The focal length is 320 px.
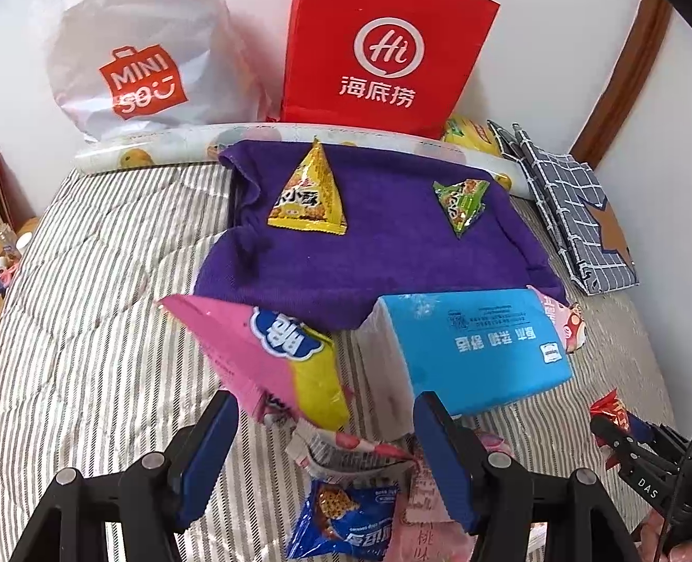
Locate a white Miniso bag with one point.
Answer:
(137, 55)

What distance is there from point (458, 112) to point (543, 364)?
502mm

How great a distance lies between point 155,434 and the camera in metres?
0.167

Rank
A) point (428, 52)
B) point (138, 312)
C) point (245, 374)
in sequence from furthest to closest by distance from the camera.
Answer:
point (428, 52) → point (138, 312) → point (245, 374)

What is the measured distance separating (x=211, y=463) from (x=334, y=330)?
0.172 m

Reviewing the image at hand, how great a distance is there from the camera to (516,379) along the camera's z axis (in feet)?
0.618

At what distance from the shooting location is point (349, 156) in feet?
1.179

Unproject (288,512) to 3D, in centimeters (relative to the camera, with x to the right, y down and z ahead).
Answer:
(-3.4, 14.2, 15.9)

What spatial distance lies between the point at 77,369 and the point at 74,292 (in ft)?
0.253

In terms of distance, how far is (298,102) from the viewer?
1.199ft

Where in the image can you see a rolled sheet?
(163, 144)

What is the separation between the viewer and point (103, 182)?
292mm

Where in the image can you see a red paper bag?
[383, 45]

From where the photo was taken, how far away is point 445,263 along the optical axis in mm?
316

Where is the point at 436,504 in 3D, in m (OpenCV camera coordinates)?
(0.058, 0.134, 0.157)

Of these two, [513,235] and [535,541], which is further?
[513,235]

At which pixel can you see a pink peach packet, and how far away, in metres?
(427, 539), 0.143 metres

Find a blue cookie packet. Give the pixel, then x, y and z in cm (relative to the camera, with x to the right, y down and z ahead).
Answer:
[344, 524], at (0.1, 14.0, 14.8)

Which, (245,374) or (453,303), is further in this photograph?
(453,303)

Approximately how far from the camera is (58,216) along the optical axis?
250 mm

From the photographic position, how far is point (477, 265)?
32.7cm

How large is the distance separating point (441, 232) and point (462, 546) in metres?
0.301

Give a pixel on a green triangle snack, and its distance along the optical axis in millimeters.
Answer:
[461,202], 338 millimeters
